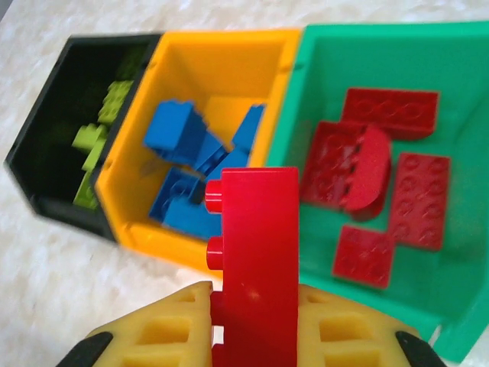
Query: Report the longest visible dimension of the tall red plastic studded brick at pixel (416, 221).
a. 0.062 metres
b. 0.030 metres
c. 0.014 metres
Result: a
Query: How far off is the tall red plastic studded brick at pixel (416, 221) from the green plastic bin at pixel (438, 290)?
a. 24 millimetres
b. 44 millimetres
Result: b
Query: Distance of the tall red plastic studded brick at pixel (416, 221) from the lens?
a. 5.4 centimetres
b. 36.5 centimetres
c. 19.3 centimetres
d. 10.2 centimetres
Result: c
